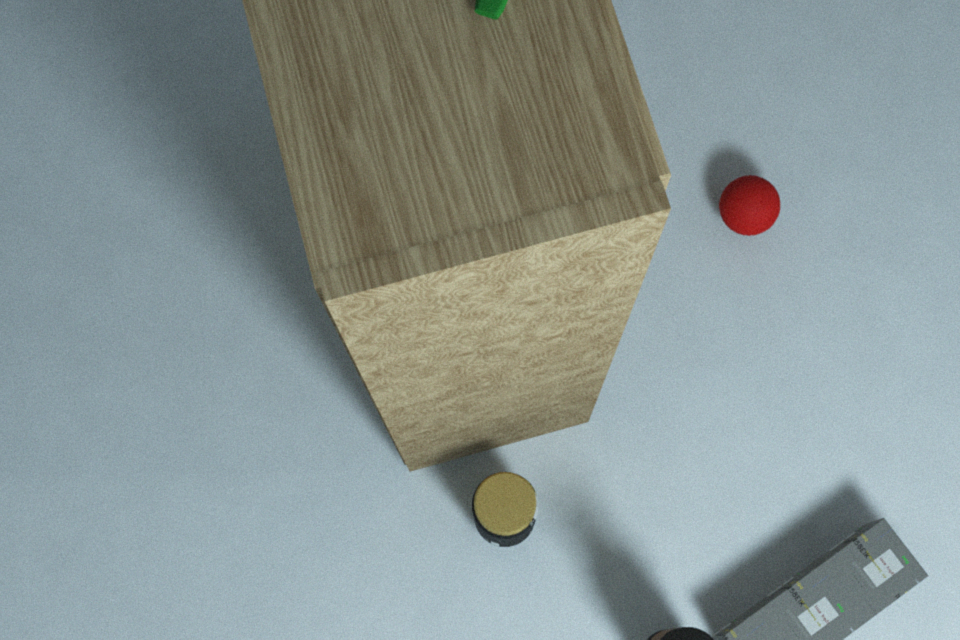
The distance from the camera to the jar @ (505, 509) is 1.18 m.
The ball @ (749, 205) lies at roughly 1.32 m from the camera.
The distance of the box @ (834, 590) from the jar @ (505, 509) is about 0.34 m.
The distance from the camera to the box @ (834, 590) is 1.21 m.
The point at (678, 565) is at a depth of 1.28 m.
The point at (42, 80) sits 1.44 m from the camera.
The distance from the ball @ (749, 205) to the point at (678, 565) is 0.39 m.
The camera sees the point at (433, 0) at a depth of 0.72 m.
